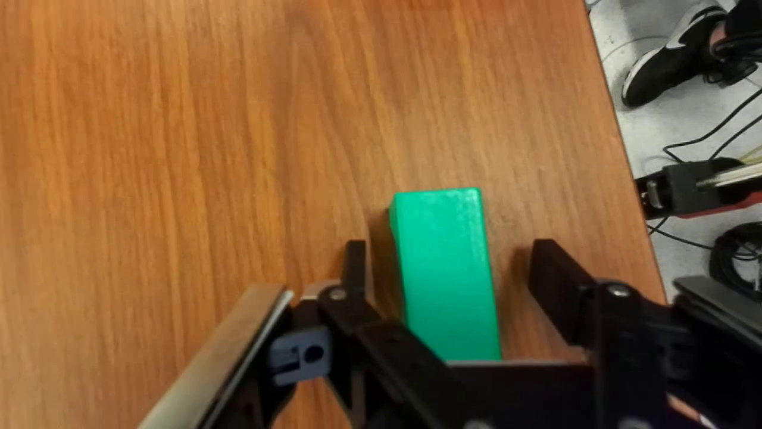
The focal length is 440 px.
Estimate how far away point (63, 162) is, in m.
0.177
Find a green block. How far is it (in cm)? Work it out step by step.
Position in the image: (435, 216)
Opposite edges: (402, 282), (490, 271)
Size in pixels = √((490 - 402)² + (282 - 271)²) = 89 px
Physical size ≈ 3.1 cm
Depth = focal length × physical size / size in pixels = 440 × 3.1 / 89 = 15.3 cm
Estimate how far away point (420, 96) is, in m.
0.189
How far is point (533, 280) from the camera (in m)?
0.166
